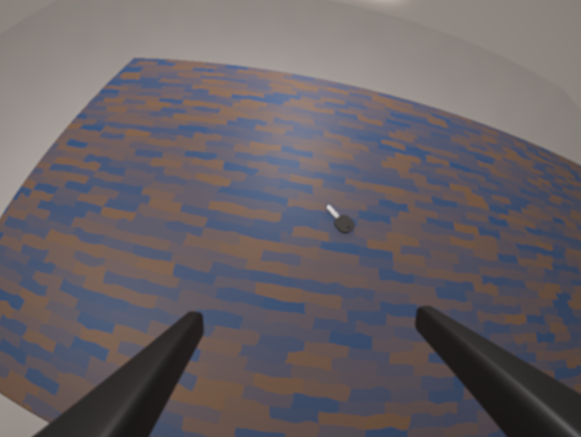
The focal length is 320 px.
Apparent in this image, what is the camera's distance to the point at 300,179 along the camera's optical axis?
17.93 inches

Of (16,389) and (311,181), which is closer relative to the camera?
(16,389)

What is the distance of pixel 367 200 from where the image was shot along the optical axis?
0.45 m

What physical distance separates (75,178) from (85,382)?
0.974ft

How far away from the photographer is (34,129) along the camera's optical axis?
1533mm

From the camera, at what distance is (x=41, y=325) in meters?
0.27

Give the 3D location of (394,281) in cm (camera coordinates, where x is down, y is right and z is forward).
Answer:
(7.9, 12.9, 37.7)

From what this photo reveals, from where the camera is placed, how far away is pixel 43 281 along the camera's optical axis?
30.1 cm

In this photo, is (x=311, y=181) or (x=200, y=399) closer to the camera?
(x=200, y=399)

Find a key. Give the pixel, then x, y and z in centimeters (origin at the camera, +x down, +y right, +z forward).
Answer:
[342,221], at (0.4, 6.9, 41.7)

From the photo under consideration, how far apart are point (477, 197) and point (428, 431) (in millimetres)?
392

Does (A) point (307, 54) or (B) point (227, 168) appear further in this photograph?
(A) point (307, 54)

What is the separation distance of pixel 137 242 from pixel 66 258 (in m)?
0.10

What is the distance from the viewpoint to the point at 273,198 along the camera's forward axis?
428 mm

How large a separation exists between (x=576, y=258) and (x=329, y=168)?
535 mm

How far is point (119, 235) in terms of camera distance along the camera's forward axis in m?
0.36

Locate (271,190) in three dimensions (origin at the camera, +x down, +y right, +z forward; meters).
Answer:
(-0.038, -0.026, 0.435)

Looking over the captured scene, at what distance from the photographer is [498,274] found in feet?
1.32
